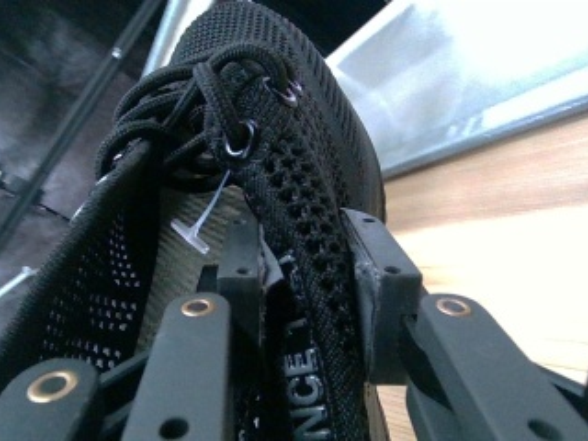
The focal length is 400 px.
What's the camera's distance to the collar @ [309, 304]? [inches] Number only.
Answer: 3.4
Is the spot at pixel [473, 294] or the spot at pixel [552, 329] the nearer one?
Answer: spot at pixel [552, 329]
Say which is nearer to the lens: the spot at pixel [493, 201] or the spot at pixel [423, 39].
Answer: spot at pixel [493, 201]
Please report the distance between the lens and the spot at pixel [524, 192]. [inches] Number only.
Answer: 8.5
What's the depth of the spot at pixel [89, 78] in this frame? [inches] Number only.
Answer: 49.7
